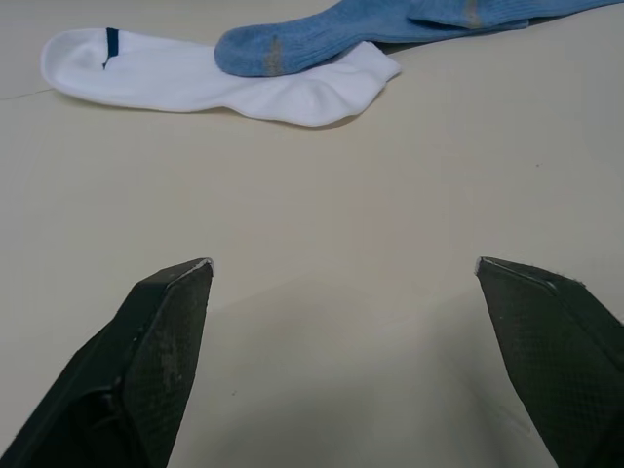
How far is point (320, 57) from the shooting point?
262mm

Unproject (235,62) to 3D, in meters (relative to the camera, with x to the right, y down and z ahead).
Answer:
(-0.055, -0.115, 0.263)

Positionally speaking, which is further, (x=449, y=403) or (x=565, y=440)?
(x=449, y=403)

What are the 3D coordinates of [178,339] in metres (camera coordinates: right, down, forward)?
(-0.027, 0.022, 0.075)

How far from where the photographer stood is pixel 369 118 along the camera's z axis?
215 millimetres

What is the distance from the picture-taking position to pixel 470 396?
0.101 m

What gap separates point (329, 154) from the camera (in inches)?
7.74

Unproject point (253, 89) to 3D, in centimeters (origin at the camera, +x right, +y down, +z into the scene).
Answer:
(-4.0, -9.0, 24.6)

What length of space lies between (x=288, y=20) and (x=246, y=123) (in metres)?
0.155

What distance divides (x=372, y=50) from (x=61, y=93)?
0.219 meters

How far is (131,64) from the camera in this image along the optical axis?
0.953 ft

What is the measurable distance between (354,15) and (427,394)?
0.288 meters

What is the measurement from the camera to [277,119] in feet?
0.724

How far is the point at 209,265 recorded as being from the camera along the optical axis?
9.7cm

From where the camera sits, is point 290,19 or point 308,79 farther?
point 290,19

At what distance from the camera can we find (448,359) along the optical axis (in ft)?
0.361

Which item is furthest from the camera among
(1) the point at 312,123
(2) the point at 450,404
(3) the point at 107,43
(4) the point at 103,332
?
(3) the point at 107,43

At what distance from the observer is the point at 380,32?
0.276 metres

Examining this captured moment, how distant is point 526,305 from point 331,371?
5.7 cm

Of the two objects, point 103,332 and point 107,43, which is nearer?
point 103,332

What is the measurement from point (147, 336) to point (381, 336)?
0.077m

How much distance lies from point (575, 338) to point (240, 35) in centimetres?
28.9

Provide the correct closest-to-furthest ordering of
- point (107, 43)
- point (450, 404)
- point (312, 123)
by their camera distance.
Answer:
point (450, 404) → point (312, 123) → point (107, 43)
